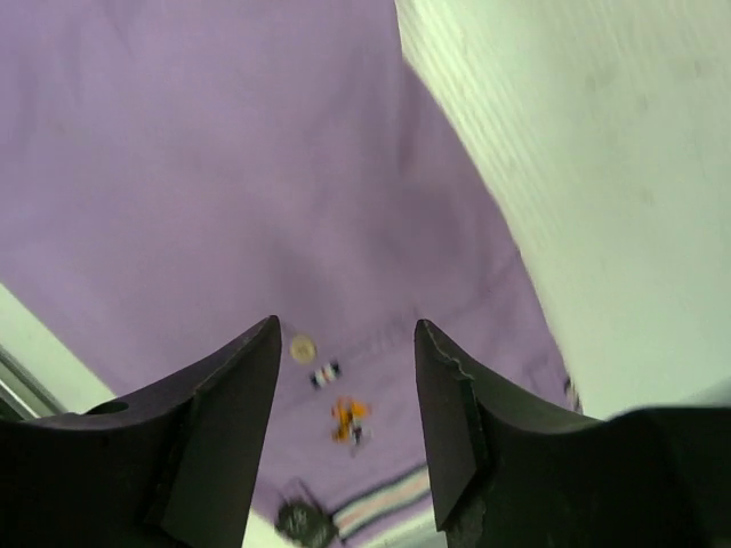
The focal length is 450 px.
Would pulling the purple cloth at (222, 164) to the right bring it closer to the centre of the photo? Answer: yes
After spinning the image a full circle, would the purple cloth at (222, 164) lie right or left of centre? Answer: left
